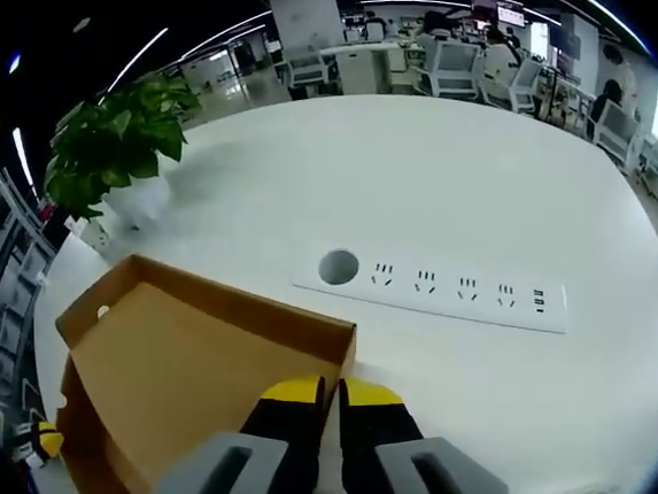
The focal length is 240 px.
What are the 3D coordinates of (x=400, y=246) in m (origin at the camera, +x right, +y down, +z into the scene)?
(0.075, -0.001, 0.248)

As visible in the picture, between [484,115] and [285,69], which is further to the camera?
[285,69]

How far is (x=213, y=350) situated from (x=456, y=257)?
243 millimetres

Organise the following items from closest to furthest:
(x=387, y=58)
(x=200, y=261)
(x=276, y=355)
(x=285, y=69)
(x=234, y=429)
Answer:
1. (x=234, y=429)
2. (x=276, y=355)
3. (x=200, y=261)
4. (x=285, y=69)
5. (x=387, y=58)

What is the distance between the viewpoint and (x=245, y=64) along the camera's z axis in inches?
160.58

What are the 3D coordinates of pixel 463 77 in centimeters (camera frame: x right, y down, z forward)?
(115.1, -151.0, 149.5)

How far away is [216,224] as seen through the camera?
0.343 metres

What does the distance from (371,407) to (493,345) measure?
0.503 feet

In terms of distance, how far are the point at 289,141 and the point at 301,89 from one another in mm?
2889

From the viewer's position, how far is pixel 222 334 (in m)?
0.180

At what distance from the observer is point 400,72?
3.390 m

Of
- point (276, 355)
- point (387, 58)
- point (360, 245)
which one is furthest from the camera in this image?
point (387, 58)

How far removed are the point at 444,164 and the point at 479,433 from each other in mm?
346

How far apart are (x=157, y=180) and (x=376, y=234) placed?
0.458 meters

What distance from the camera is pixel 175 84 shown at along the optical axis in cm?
31.8

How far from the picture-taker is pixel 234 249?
297 millimetres

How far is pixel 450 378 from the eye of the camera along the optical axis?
0.155 meters

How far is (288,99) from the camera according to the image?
3.338 metres

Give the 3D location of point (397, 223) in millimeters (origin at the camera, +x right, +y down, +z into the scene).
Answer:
(78, -27, 269)

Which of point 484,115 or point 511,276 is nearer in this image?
point 511,276

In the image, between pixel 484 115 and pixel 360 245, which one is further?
pixel 484 115

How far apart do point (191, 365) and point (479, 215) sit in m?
0.336

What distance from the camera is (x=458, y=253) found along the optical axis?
0.745 ft
